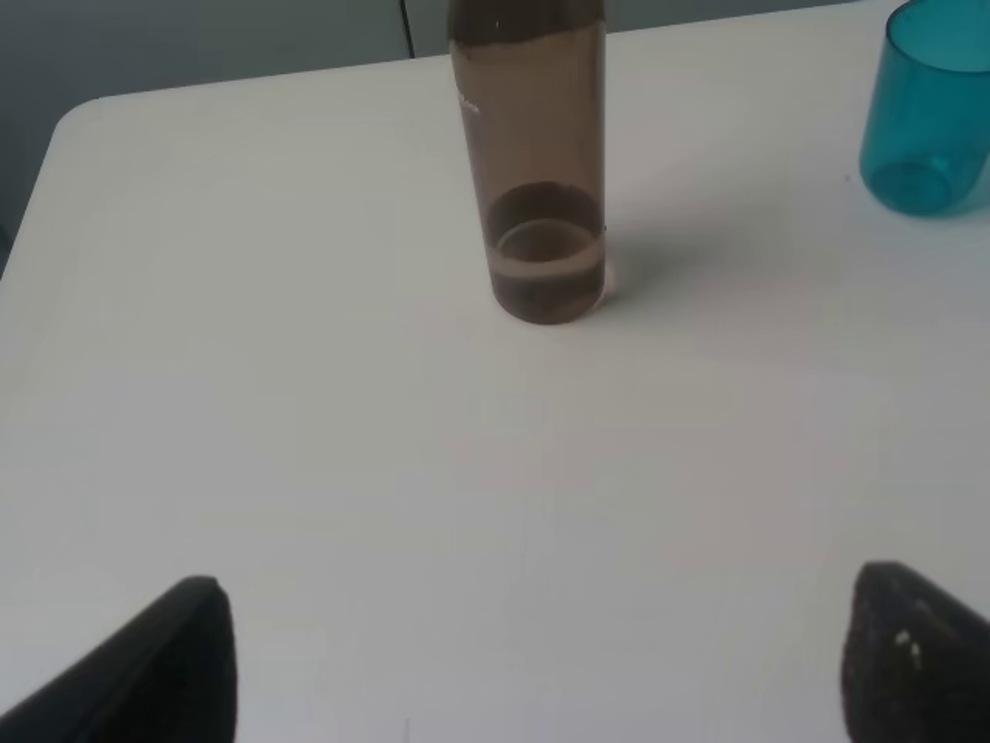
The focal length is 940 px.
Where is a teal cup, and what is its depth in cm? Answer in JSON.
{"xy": [933, 104], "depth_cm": 44.8}
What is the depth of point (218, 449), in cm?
44.4
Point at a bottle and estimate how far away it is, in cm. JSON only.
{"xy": [534, 172], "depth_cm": 40.8}
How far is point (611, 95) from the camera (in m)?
0.60
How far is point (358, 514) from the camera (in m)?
0.41
